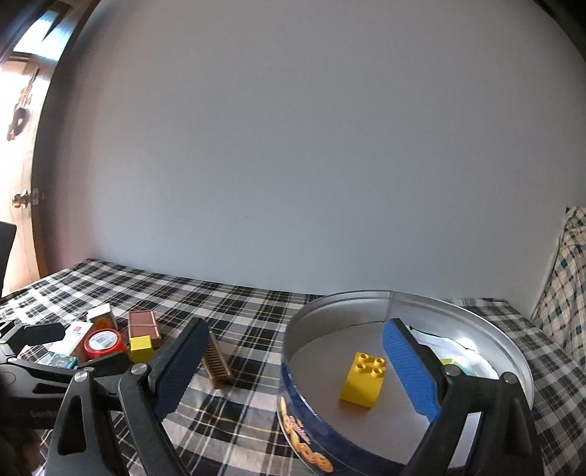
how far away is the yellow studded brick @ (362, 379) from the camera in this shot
approx. 16.3 cm

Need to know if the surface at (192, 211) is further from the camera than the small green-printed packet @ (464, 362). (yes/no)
yes

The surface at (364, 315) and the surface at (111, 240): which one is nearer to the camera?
the surface at (364, 315)

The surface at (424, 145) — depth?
approx. 35.9 cm

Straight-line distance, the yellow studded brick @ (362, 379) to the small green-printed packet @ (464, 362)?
approx. 17.1 cm

